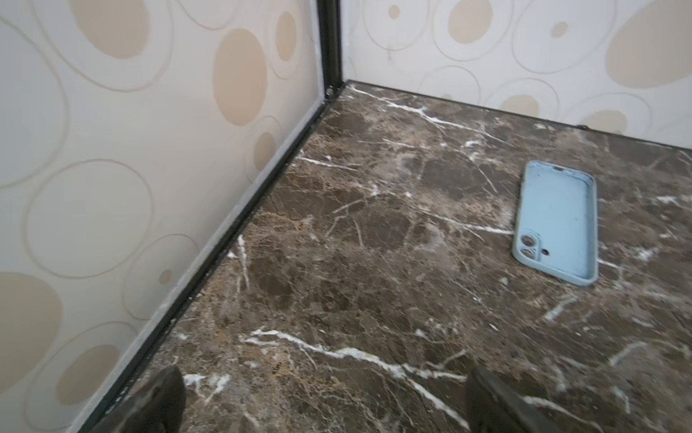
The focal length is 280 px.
Could you tell me how far apart the spot at pixel x=593, y=426 and the spot at pixel x=20, y=281 really are, in centimeters? Answer: 46.0
Distance between the spot at pixel x=323, y=273 and the spot at pixel x=307, y=235 please
Use centimeters. Answer: 5.2
Guess how far the spot at pixel x=261, y=424 is from the lens. Use centimeters. Answer: 23.0
In this image, is the spot at pixel x=20, y=281 over 50 centimeters away from the camera? Return a boolean. Answer: false
